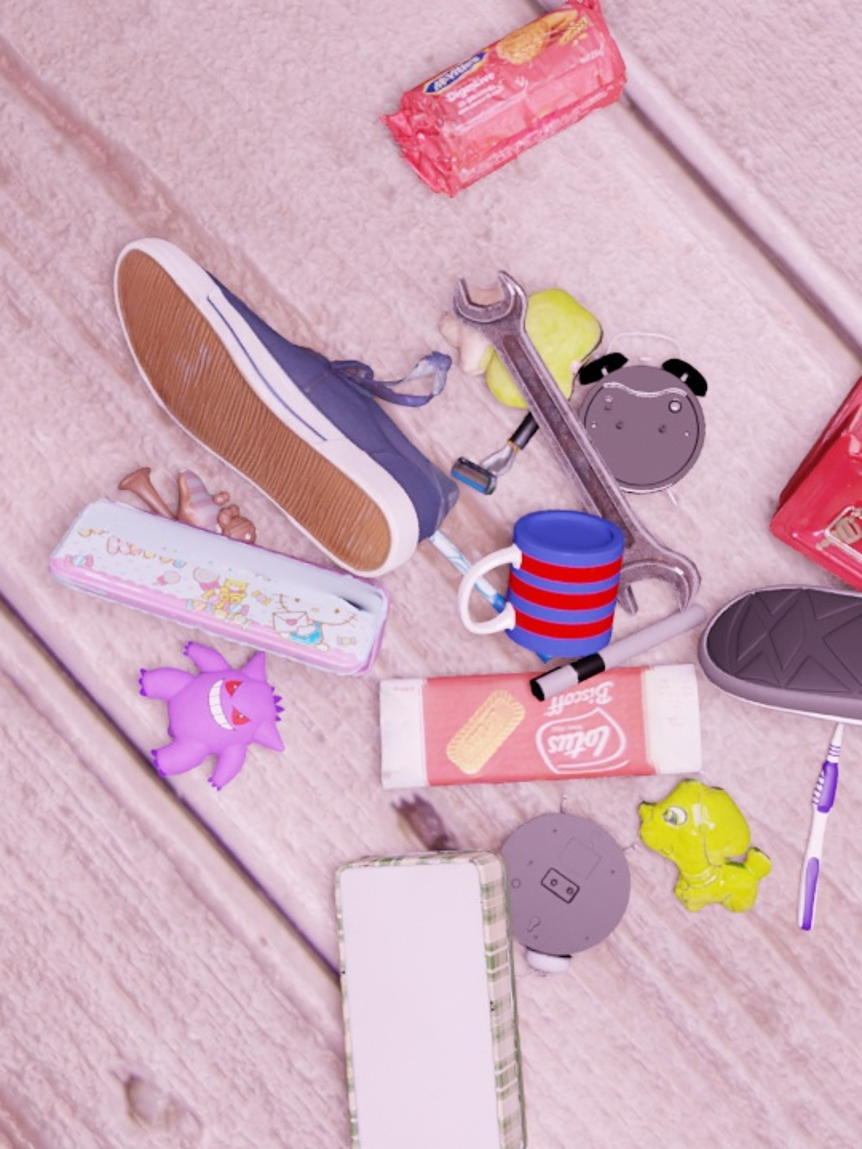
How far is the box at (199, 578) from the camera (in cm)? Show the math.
Edges: (63, 535), (382, 636)
Real size ≈ 22.2 cm
Size in pixels = √((382 − 63)² + (636 − 535)²) = 335 px
Focal length ≈ 1460 px
Depth = focal length × real size / size in pixels = 1460 × 22.2 / 335 = 96.8 cm
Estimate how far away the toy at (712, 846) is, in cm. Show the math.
Edges: (673, 788), (748, 911)
Real size ≈ 9.9 cm
Size in pixels = √((748 − 673)² + (911 − 788)²) = 144 px
Depth = focal length × real size / size in pixels = 1460 × 9.9 / 144 = 100.4 cm
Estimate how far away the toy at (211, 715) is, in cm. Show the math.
Edges: (214, 649), (214, 788)
Real size ≈ 9.6 cm
Size in pixels = 788 − 649 = 139 px
Depth = focal length × real size / size in pixels = 1460 × 9.6 / 139 = 100.8 cm
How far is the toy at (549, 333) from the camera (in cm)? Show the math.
Edges: (580, 303), (502, 405)
Real size ≈ 9.0 cm
Size in pixels = √((580 − 502)² + (405 − 303)²) = 128 px
Depth = focal length × real size / size in pixels = 1460 × 9.0 / 128 = 102.7 cm
